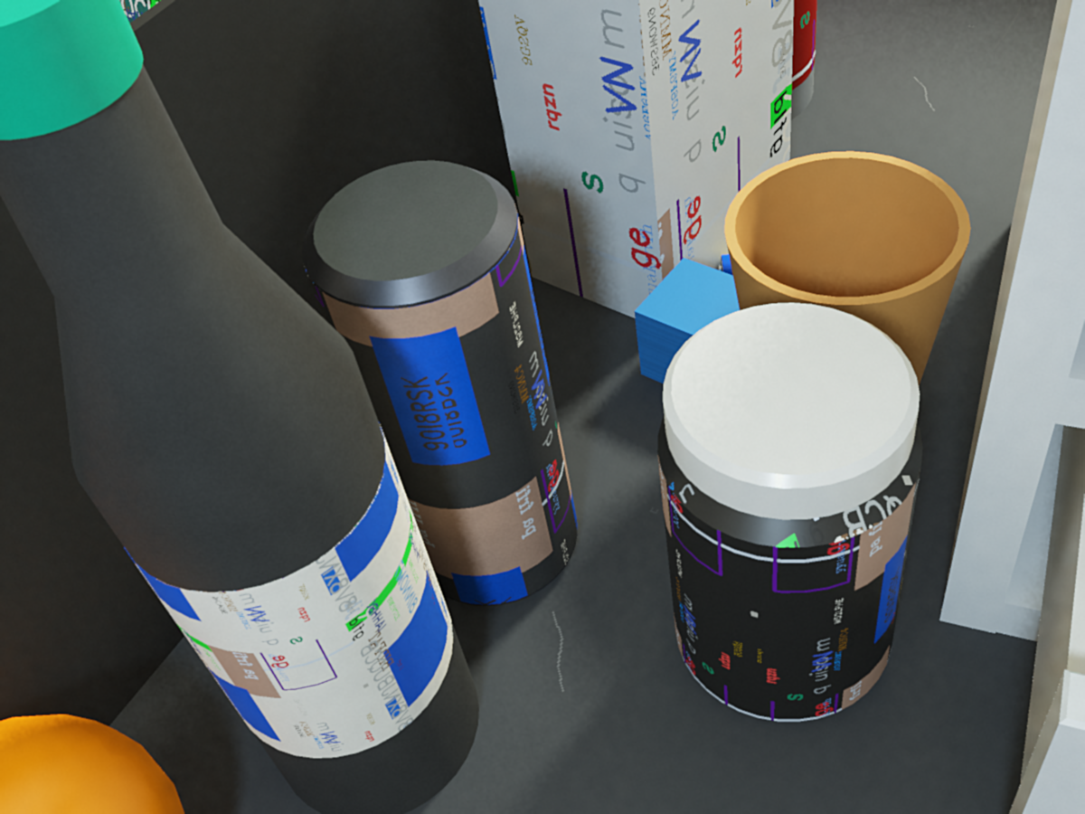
Question: Check if pixel (x=295, y=667) is closer to camera than the bottle at (x=227, y=431). Yes or no?
Answer: no

Question: the depth at the can at (x=452, y=369)?
Answer: About 28.0 cm.

Question: So how far away from us is the jar at (x=788, y=505) in this picture?
Answer: The jar at (x=788, y=505) sits about 24.8 cm away.

Question: Q: distance between pixel (x=20, y=240) and the jar at (x=788, y=505)?
Answer: It's about 18.7 cm.

